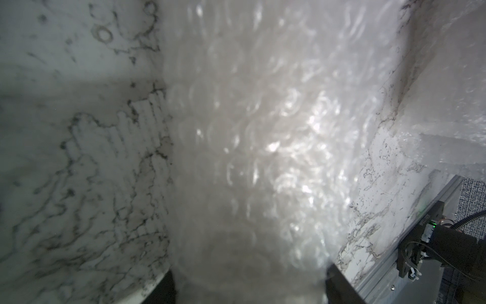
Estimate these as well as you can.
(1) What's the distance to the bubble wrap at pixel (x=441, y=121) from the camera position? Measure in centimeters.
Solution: About 16.9 centimeters
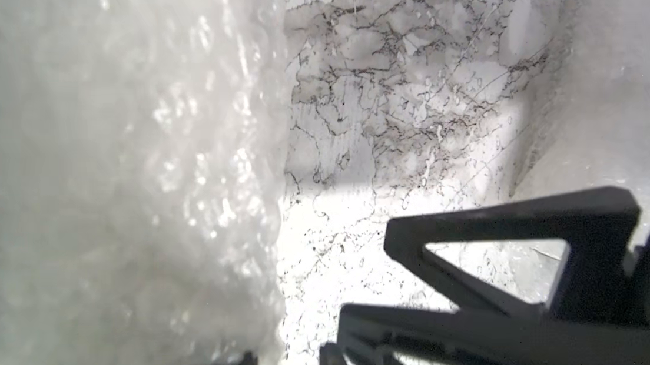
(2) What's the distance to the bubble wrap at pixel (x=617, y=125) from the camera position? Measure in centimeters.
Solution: About 26.6 centimeters
